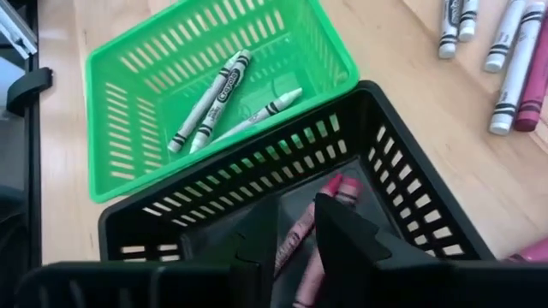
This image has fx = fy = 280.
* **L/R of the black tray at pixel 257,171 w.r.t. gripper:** left
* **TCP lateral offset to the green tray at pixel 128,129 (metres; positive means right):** -0.11
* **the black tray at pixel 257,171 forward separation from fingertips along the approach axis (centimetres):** 4
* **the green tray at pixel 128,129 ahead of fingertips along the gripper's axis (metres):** 0.09
